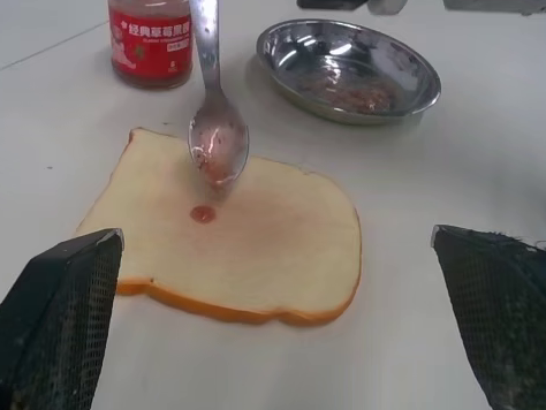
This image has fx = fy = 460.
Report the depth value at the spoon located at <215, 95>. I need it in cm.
21.2 centimeters.
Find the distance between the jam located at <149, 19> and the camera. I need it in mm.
273 millimeters.
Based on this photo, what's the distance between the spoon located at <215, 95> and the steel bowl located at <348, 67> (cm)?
18.8 centimeters.
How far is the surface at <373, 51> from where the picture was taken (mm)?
374 millimeters.
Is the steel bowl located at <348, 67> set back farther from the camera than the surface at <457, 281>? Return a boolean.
True
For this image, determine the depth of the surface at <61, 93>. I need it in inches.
11.2 inches.
